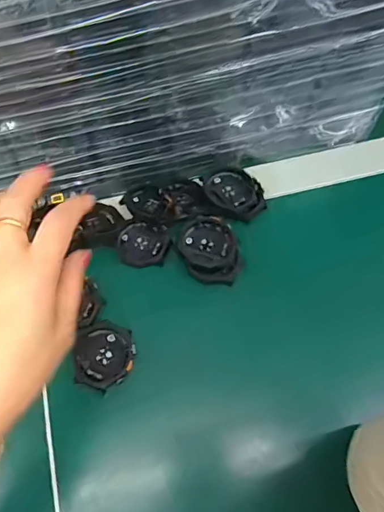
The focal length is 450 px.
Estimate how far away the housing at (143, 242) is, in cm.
41.6
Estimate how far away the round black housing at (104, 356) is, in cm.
37.0
